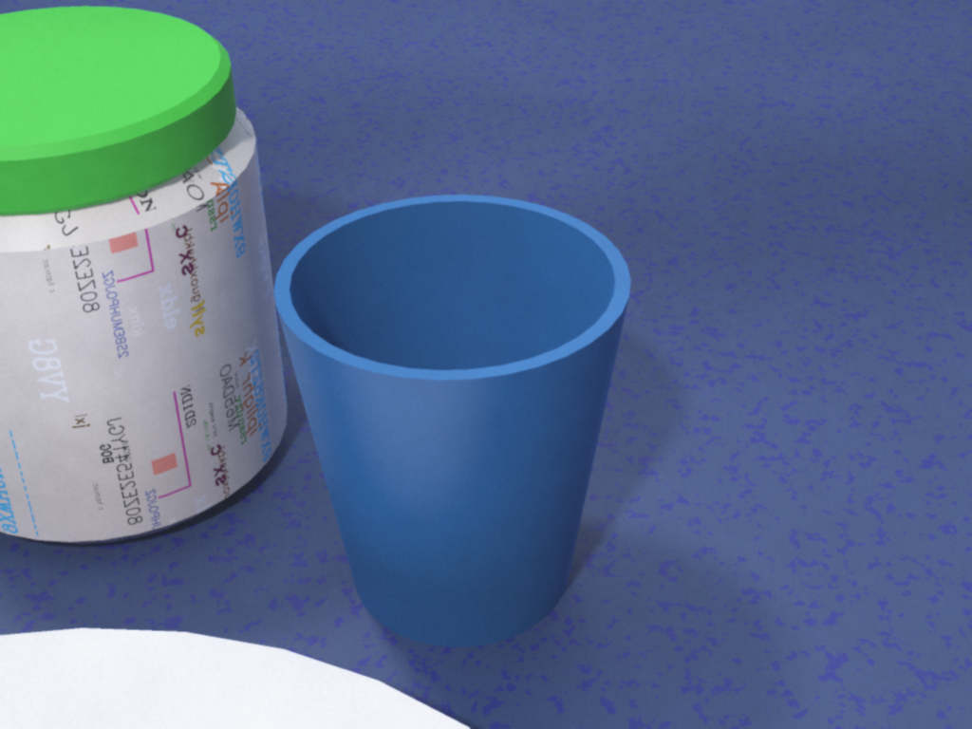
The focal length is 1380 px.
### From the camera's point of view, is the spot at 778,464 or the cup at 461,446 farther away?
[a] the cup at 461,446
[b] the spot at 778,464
b

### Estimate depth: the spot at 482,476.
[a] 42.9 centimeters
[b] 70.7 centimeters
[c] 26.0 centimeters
c

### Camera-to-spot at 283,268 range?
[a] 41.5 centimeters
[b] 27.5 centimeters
b

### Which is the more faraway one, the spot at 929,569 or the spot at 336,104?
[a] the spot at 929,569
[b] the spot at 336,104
b

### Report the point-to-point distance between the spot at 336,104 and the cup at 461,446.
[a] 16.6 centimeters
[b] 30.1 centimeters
b

